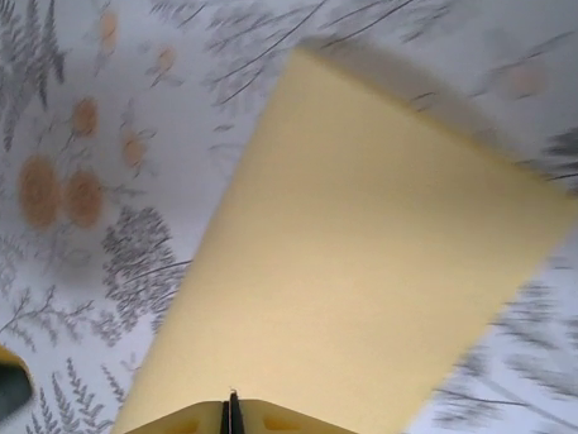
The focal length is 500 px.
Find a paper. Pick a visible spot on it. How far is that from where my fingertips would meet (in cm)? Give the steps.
Where the fingertips would meet: at (231, 421), depth ~ 9.3 cm
Paper: at (371, 237), depth ~ 15.7 cm
Forward = object depth - fingertip depth = 15.7 - 9.3 = 6.4 cm
Right of the fingertips ~ 4.5 cm
Down from the fingertips ~ -3.4 cm
Distance = sqrt(forward**2 + right**2 + down**2) = sqrt(6.4**2 + 4.5**2 + (-3.4)**2) = 8.5 cm
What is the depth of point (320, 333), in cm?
17.1
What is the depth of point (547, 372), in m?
0.13
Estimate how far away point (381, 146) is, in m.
0.15
